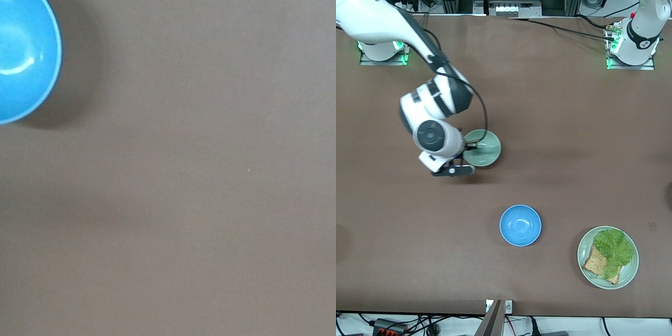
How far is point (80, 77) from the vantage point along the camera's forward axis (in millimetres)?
477

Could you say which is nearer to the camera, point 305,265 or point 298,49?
point 298,49

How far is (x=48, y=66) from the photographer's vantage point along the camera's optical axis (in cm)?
44.3

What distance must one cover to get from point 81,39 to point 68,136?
9.4 centimetres

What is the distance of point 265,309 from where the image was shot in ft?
1.718

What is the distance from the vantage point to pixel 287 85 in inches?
18.46

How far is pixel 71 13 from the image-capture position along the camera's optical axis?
0.464 meters

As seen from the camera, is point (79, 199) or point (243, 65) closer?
point (243, 65)

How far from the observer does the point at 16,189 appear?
1.653ft

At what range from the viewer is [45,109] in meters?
0.485

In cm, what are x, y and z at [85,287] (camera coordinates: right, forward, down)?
(-8.9, 52.6, 13.1)

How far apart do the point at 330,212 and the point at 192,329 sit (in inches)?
7.82

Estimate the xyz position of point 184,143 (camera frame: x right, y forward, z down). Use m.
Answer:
(0.017, 0.486, -0.024)

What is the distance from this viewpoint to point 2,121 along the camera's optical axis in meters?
0.430

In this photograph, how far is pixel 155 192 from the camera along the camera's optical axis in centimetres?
49.9

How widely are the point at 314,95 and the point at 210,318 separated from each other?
263 mm

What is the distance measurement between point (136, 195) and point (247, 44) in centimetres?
18.5

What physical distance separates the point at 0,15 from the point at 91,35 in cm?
8.2

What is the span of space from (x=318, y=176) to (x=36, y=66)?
11.53 inches

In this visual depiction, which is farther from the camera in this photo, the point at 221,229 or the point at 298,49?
the point at 221,229

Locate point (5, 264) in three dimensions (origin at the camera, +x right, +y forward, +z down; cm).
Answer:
(-17.3, 52.3, 10.3)
